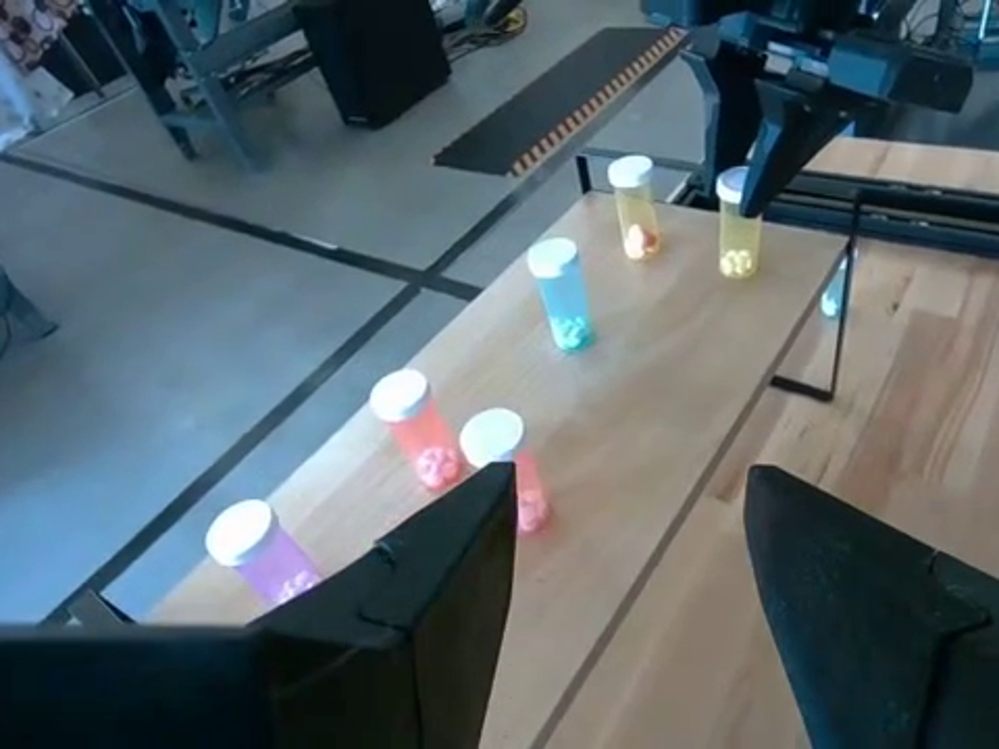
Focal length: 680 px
### If a cloth were dragged sideways across the view toward the right, which would be the final one it met, the pink bottle at (252, 548) or the white cap at (492, 429)?
A: the pink bottle
B: the white cap
B

### If you had to point to where the pink bottle at (252, 548) isn't, would you point right or left of centre?
A: left
B: right
B

### If this image were a map with north pointing up, which of the white cap at (492, 429) or the pink bottle at (252, 548) would lie further north?
A: the white cap
B: the pink bottle
A

